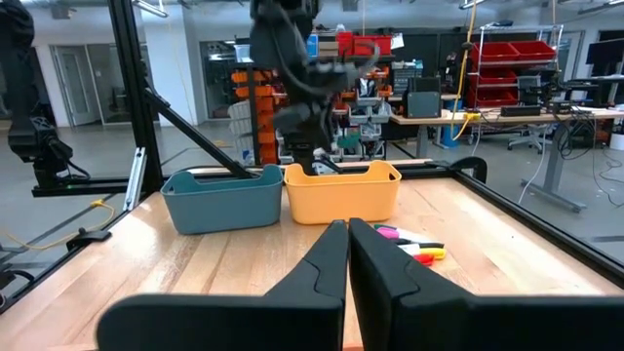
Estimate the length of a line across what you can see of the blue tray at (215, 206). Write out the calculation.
Physical size ~ 18.4 cm
Edges: (167, 204), (280, 195)
Size in the image = sqrt((280 - 167)**2 + (204 - 195)**2) = 113 px
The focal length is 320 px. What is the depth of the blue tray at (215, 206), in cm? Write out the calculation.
Distance = focal length * physical size / size in the image = 320 * 18.4 / 113 = 52.1 cm
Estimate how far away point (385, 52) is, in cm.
234.8
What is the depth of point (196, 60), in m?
4.97
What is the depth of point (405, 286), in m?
0.06
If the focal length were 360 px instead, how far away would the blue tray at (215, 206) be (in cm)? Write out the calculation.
Distance = focal length * physical size / size in the image = 360 * 18.4 / 113 = 58.6 cm
